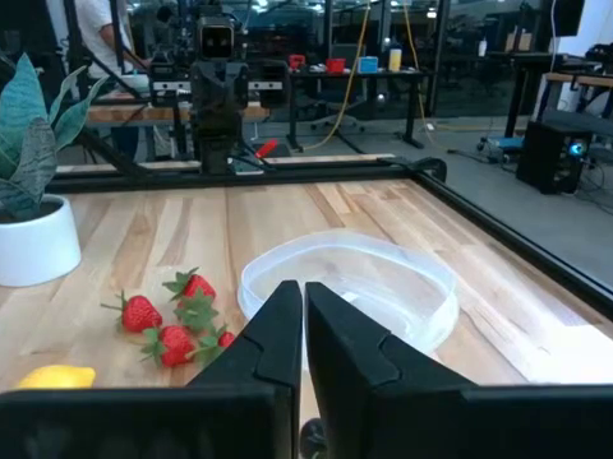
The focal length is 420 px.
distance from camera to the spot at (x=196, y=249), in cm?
51.7

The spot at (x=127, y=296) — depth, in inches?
16.4

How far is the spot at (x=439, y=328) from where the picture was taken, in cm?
32.3

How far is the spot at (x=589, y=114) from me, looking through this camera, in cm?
328.1

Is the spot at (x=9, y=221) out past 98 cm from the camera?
no

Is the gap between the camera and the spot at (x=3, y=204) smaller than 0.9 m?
yes

